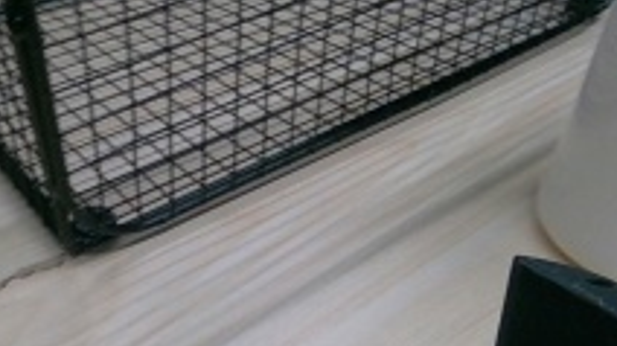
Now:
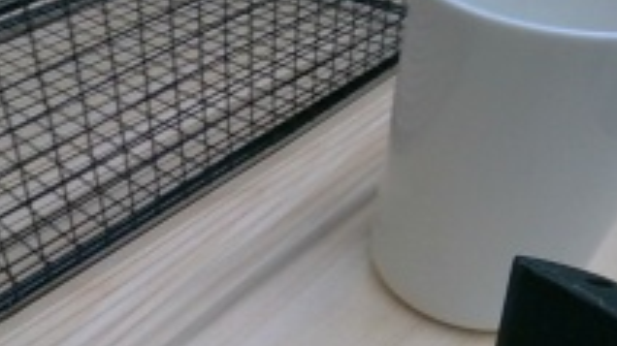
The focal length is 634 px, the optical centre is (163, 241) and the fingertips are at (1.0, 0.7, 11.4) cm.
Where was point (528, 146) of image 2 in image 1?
out of view
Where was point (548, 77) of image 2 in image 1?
out of view
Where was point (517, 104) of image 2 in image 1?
out of view
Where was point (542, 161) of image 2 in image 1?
out of view
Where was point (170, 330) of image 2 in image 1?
[325, 261]
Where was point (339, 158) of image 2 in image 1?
[495, 121]
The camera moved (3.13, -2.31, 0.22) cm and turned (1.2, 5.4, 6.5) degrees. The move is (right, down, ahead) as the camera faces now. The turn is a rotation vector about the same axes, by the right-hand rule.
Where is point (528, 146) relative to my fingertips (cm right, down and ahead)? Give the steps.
Same point in image 1: out of view, so can't triangulate
Depth ~ 14.8 cm
Right of the camera = (x - centre x) * depth / focal length = (528 - 163) * 14.8 / 634 = 8.5 cm
Down from the camera = (y - centre y) * depth / focal length = (146 - 241) * 14.8 / 634 = -2.2 cm
Offset = (right, down, depth) - fingertips = (8.5, -2.2, 14.8) - (1.0, 0.7, 11.4) = (7.5, -2.9, 3.4) cm
Between the fingers? no
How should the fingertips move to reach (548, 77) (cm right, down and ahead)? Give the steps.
Same point in image 1: out of view, so can't triangulate
Depth ~ 13.6 cm
Right of the camera = (x - centre x) * depth / focal length = (548 - 163) * 13.6 / 634 = 8.3 cm
Down from the camera = (y - centre y) * depth / focal length = (77 - 241) * 13.6 / 634 = -3.5 cm
Offset = (right, down, depth) - fingertips = (8.3, -3.5, 13.6) - (1.0, 0.7, 11.4) = (7.3, -4.2, 2.2) cm
Between the fingers? no
